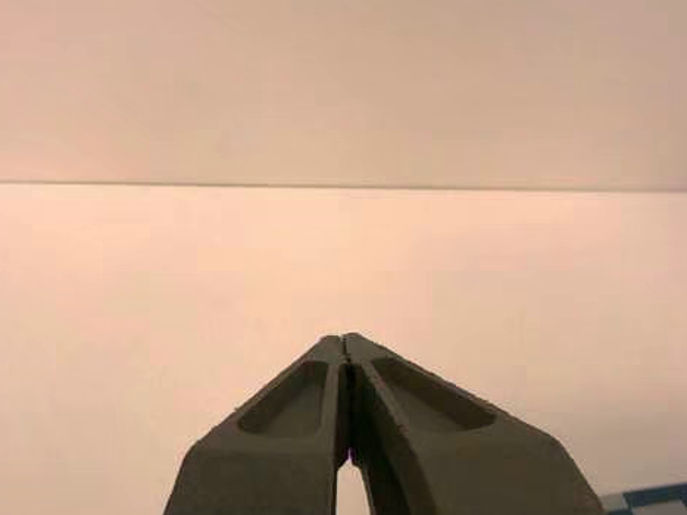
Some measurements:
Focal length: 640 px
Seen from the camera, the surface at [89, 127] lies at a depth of 593 millimeters.
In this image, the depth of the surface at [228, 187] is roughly 651 millimeters.
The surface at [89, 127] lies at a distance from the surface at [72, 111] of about 22 millimeters.
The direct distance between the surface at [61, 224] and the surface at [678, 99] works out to 613 millimeters.
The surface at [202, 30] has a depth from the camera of 540 millimeters.
